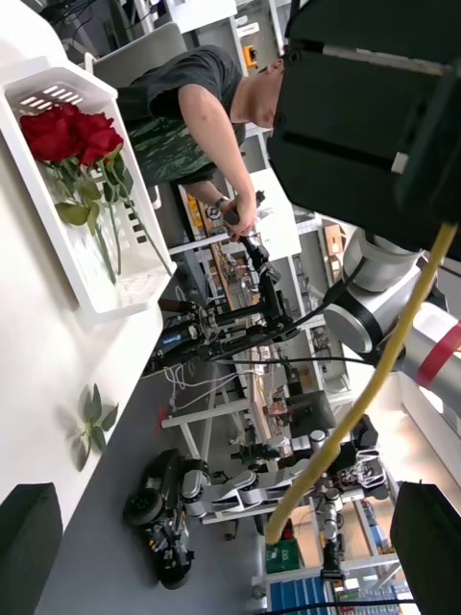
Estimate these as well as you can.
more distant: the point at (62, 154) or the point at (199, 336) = point at (199, 336)
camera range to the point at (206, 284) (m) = 4.89
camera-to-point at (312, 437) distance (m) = 2.05
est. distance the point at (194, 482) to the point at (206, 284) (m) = 2.96
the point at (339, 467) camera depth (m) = 2.09
